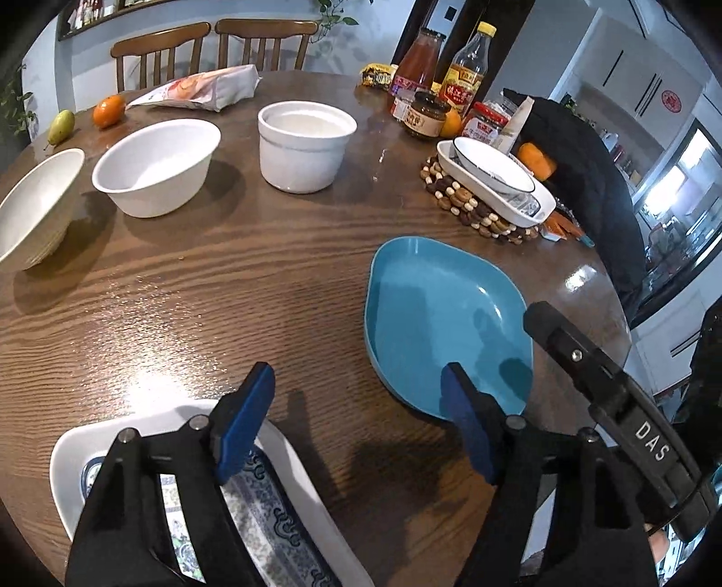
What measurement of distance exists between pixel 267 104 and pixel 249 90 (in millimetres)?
39

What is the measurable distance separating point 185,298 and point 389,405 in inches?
5.54

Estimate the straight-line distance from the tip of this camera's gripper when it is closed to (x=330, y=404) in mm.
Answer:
32

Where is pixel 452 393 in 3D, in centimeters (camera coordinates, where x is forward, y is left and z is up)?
(10.1, -3.6, -3.9)

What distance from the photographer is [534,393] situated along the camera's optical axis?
180 millimetres

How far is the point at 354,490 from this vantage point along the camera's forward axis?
0.118 meters

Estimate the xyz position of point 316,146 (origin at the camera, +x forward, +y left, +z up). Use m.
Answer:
(0.181, 0.034, 0.109)

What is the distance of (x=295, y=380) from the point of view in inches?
5.66

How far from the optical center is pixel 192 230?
0.579 ft

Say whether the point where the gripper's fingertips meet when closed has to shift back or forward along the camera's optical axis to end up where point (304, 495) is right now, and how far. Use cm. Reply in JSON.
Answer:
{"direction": "back", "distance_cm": 3.7}

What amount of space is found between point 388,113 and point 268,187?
1.065 ft

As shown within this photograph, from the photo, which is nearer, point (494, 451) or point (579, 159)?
point (494, 451)

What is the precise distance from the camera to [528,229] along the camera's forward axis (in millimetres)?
262

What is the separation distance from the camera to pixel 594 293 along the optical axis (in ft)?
0.993

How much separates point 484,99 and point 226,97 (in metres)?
2.924

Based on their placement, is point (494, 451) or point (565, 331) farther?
point (565, 331)

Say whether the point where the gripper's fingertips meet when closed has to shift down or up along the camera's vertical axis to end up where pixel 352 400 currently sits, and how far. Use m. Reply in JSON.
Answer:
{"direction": "down", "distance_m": 0.024}

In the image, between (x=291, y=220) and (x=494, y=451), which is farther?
(x=291, y=220)

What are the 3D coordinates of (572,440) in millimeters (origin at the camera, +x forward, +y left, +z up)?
(60, -67, -46)

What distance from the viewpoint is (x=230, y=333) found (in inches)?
5.77

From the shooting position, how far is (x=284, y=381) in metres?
0.142

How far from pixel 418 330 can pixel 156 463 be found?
0.535 feet

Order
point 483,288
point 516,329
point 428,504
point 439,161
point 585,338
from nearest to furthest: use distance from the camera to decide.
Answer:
point 585,338 < point 428,504 < point 516,329 < point 483,288 < point 439,161

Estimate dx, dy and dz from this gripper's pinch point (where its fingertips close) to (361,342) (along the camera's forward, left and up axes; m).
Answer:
(0.037, 0.001, 0.005)

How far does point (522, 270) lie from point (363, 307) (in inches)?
7.55

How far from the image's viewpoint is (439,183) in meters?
0.273

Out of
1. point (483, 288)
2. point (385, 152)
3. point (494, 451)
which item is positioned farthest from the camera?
point (385, 152)
